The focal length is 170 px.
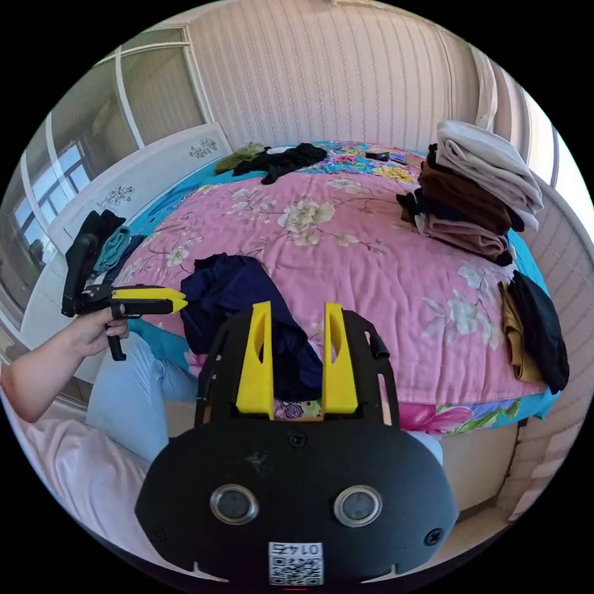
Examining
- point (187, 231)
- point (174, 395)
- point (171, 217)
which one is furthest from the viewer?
point (171, 217)

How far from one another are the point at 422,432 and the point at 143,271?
0.810m

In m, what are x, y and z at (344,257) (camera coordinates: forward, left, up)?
(0.332, -0.091, 0.091)

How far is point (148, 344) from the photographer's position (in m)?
0.355

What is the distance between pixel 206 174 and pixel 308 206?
1.178 meters

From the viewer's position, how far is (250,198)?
57.5 cm

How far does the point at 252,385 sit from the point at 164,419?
1.345 ft

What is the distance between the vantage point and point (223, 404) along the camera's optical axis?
0.057m

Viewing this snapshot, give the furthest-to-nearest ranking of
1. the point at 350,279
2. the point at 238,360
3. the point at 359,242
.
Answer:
the point at 359,242, the point at 350,279, the point at 238,360

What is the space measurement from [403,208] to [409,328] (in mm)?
390

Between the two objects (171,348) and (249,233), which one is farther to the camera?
(249,233)

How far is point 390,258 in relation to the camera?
31.8 centimetres

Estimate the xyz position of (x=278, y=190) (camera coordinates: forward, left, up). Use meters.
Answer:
(0.565, 0.077, 0.416)

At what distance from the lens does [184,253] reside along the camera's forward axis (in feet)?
1.400

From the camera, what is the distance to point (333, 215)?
431mm

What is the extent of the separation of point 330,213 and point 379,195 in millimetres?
208

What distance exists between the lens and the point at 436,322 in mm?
234

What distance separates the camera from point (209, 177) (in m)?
0.974

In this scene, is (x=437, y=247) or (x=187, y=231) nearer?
(x=437, y=247)

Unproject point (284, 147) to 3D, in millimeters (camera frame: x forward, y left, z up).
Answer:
(992, 103, 1166)

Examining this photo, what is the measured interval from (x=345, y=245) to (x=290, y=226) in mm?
166

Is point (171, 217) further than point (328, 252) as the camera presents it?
Yes

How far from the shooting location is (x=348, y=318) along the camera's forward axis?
98 mm
